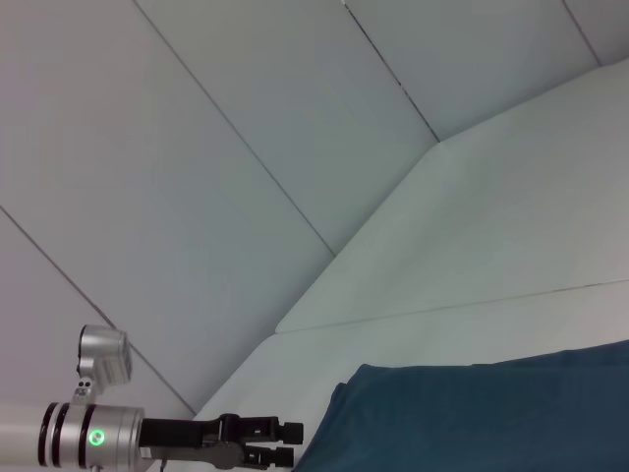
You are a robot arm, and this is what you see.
Q: If I'm looking through this camera, how far away is the shirt near x=491, y=413 (centimeters)? No need to be exact.
A: 47 centimetres
Q: Judging from the image, how far is the spot at pixel x=535, y=163 from the spot at pixel x=60, y=216 (centimeters)? No need to be exact.
A: 71 centimetres
Q: Depth comparison between the spot at pixel x=535, y=163 and the spot at pixel x=137, y=175: which is farther?
A: The spot at pixel x=137, y=175
Q: Let me check the distance from the shirt near x=491, y=413 to the spot at pixel x=498, y=84. Use centimeters. No need to be exact.
A: 83 centimetres
Q: Quick check: how far is the spot at pixel x=137, y=175 from the spot at pixel x=163, y=108 (centimeters)? No need to be exact.
A: 13 centimetres
